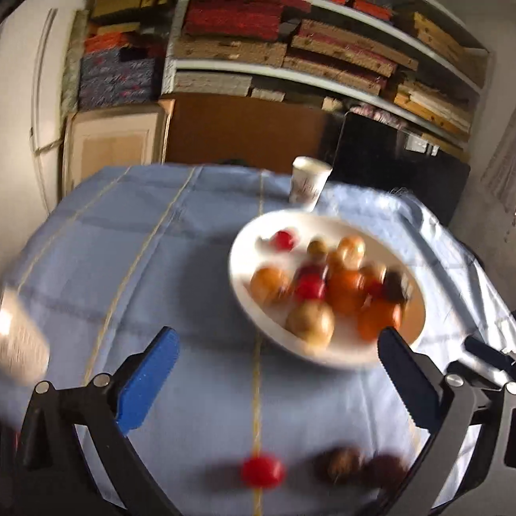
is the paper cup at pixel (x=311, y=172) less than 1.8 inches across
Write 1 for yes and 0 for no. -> 0
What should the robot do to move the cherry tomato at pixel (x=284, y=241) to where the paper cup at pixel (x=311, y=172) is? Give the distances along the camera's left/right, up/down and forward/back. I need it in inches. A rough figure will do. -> right: 2, up: 5, forward: 3
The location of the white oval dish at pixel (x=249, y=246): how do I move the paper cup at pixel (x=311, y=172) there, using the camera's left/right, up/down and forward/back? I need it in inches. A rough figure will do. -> left: 4, down: 5, back: 4
